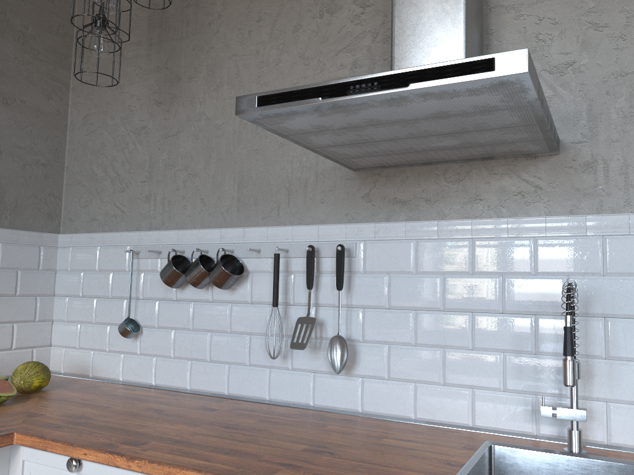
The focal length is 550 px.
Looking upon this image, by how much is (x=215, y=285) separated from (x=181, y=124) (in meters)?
0.80

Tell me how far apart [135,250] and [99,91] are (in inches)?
34.2

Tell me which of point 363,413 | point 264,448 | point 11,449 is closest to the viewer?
point 264,448

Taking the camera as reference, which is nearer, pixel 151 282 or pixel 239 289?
pixel 239 289

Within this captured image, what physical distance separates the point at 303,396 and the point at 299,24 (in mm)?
1449

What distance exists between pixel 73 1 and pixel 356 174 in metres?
1.10

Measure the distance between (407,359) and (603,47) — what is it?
3.82 ft

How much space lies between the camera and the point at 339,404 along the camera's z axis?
192 centimetres

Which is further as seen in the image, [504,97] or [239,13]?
[239,13]

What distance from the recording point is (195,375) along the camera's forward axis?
2.21m

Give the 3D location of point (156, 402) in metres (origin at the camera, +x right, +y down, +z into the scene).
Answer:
(-0.67, 0.60, 1.99)

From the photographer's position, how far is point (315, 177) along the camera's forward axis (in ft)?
6.90

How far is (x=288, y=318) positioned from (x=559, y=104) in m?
1.18

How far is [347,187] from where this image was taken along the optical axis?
2.04 metres

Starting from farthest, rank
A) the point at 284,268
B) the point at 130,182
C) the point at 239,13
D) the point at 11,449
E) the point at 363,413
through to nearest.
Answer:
the point at 130,182 → the point at 239,13 → the point at 284,268 → the point at 363,413 → the point at 11,449

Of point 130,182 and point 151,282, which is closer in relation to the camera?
point 151,282

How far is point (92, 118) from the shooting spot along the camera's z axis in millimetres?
2697

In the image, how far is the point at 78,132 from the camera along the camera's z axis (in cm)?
273

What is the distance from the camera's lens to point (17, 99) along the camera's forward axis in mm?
2538

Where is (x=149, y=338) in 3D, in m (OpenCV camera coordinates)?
(-0.82, 0.43, 2.34)

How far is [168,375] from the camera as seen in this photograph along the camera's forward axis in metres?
2.28

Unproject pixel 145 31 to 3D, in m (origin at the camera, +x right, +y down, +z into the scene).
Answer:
(-0.92, -0.97, 2.59)

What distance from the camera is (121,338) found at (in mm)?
2414
